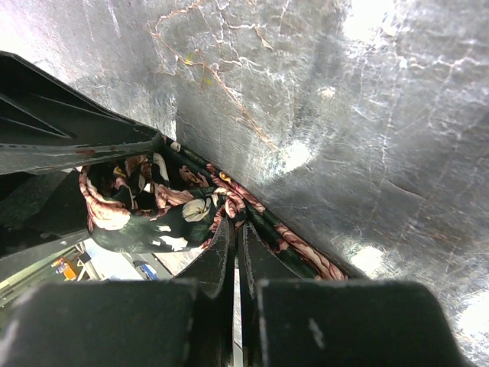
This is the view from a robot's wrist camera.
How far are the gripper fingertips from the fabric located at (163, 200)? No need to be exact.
roughly 4 cm
